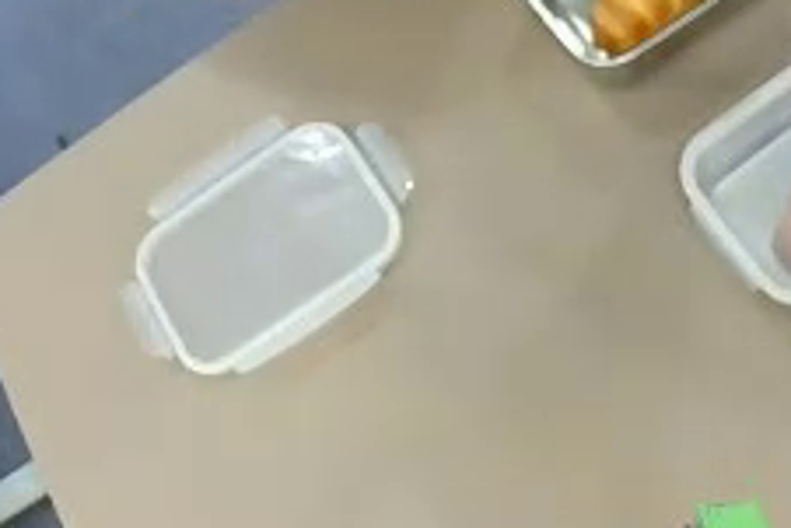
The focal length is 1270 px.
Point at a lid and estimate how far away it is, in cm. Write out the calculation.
Pixel: (281, 232)
Endpoints: (142, 333), (395, 151)
Apparent size = sqrt((395 - 142)**2 + (333 - 151)**2) = 312 px
Real size ~ 22.6 cm
Distance = focal length * real size / apparent size = 1270 * 22.6 / 312 = 92.0 cm
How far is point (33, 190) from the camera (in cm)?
100.0
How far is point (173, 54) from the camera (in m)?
2.108
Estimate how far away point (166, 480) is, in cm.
87.3
